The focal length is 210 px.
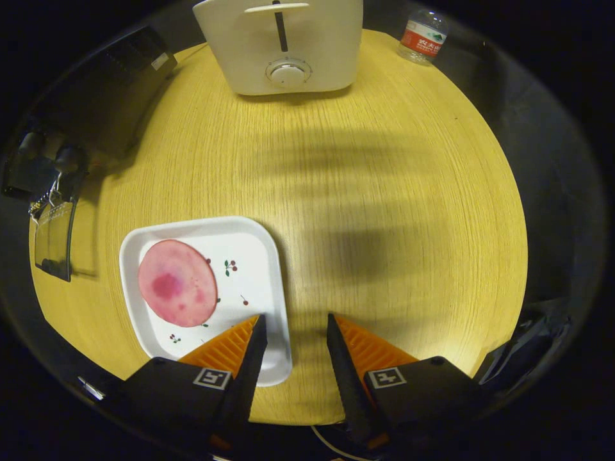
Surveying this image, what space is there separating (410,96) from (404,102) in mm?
23

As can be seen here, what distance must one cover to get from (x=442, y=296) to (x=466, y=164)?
14.7 cm

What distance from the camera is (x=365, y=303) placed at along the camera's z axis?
13.2 centimetres

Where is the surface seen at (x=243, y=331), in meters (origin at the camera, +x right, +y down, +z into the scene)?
(-0.039, 0.072, 0.109)

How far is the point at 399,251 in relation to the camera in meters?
0.138

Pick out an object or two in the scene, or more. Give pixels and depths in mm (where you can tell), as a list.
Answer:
- round wooden table (396,192): 146 mm
- round dial (286,72)
- water bottle (423,36)
- white toaster oven (279,45)
- white plate (263,268): 140 mm

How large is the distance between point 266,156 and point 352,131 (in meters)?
0.077

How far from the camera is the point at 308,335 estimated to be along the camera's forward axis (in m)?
0.129

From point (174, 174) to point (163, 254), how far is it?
0.084m

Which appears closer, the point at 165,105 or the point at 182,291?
the point at 182,291

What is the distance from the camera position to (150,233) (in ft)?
0.441

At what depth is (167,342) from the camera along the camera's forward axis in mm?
127

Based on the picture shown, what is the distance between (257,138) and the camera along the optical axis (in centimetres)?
15.6

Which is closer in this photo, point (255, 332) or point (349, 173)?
point (255, 332)

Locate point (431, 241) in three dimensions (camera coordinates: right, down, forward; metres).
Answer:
(0.096, 0.009, 0.138)

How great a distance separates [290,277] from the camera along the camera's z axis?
13.9 centimetres

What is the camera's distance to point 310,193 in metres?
0.148

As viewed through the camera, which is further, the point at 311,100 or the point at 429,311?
the point at 311,100
